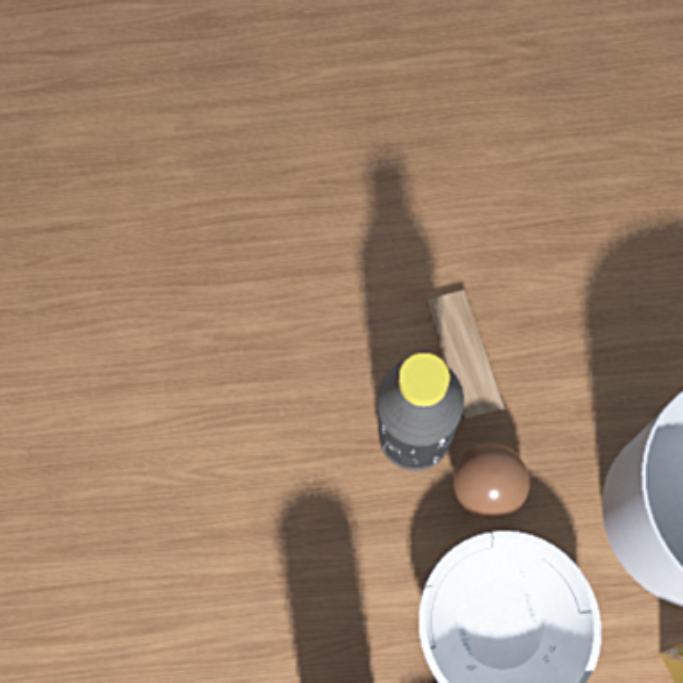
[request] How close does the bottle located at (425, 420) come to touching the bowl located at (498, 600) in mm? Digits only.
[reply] 65
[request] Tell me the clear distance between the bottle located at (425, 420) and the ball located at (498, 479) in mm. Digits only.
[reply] 12
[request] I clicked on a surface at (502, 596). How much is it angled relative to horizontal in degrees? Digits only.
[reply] 0
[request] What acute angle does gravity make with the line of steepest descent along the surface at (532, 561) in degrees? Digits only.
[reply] 29
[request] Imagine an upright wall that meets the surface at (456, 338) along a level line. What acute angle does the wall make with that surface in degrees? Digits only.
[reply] 90
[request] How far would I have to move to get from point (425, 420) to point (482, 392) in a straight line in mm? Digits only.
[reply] 147
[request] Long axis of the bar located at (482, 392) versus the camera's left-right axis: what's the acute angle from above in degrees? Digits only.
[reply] 76
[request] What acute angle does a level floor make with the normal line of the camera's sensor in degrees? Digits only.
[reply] 71
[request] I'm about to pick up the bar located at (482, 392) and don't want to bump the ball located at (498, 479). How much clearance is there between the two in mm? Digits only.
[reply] 30
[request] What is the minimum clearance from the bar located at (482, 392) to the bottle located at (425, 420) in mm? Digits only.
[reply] 12
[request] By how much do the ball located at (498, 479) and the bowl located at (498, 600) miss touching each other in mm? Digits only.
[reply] 16
